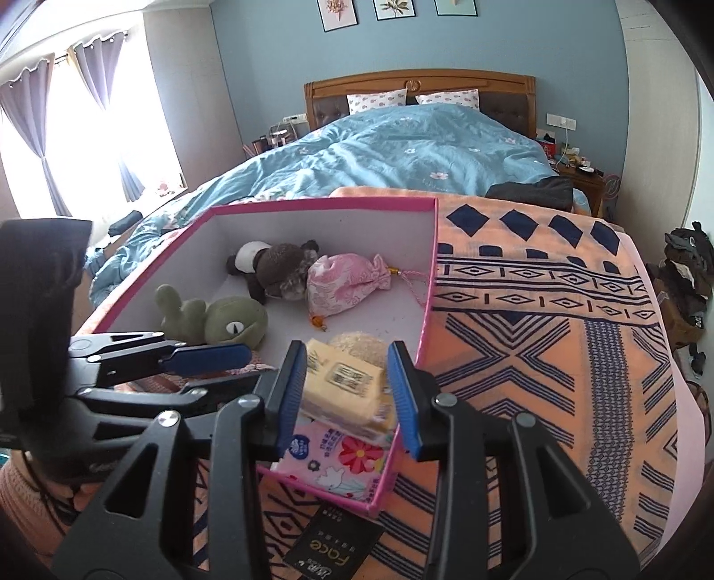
Need to know how much deeper the spot at pixel [347, 163] is than the spot at pixel [160, 315]. (Unit: centimeters) Round it.

74 cm

Which of the spot at pixel [361, 295] and the spot at pixel [192, 124] is at the front, depth-wise?

The spot at pixel [361, 295]

Not the pixel distance, the real one: how far is the spot at pixel [361, 295] from the spot at pixel [253, 457] in centimeters? Round it.

23 cm

